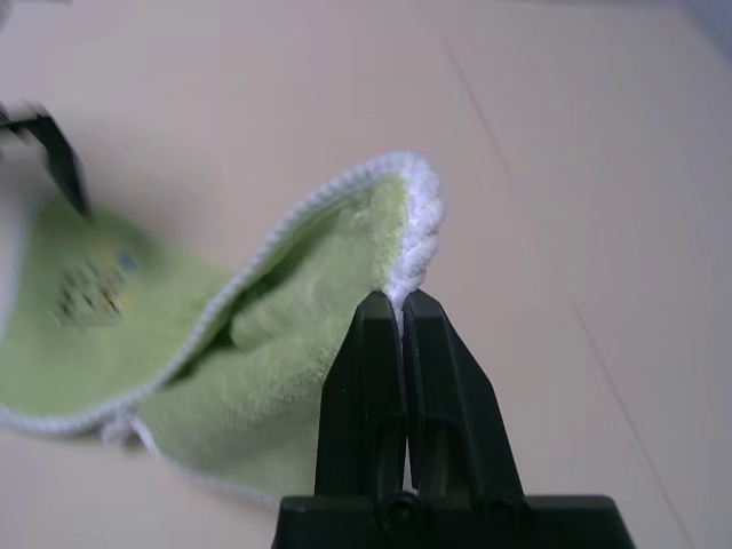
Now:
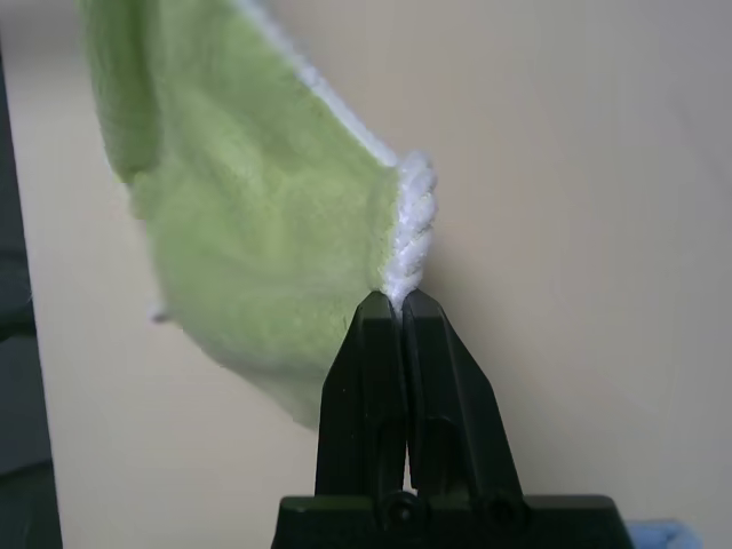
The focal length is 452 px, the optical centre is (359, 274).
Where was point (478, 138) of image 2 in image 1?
hidden
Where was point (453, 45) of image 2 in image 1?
hidden
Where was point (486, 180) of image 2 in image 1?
hidden
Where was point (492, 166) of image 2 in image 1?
hidden
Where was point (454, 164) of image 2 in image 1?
hidden
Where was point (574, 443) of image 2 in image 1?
out of view
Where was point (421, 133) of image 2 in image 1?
hidden
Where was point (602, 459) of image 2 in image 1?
out of view
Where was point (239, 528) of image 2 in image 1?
out of view
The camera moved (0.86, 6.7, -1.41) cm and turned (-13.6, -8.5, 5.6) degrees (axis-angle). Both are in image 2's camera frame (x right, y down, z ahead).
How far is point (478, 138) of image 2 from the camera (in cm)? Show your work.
Match in image 1: hidden, so can't triangulate
Depth by eye ≈ 32.9 cm
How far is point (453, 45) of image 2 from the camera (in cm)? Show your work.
Match in image 1: hidden, so can't triangulate
Depth by eye ≈ 34.0 cm
